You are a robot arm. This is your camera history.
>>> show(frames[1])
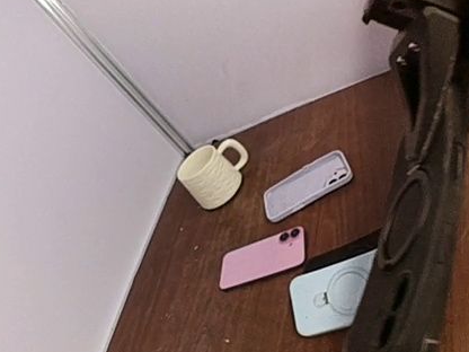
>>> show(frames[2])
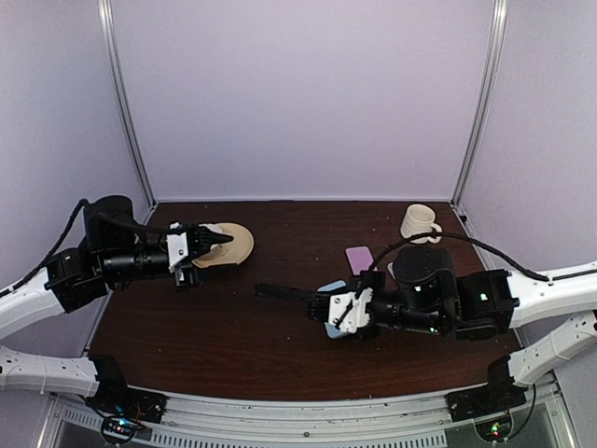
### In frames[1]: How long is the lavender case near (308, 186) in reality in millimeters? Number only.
156

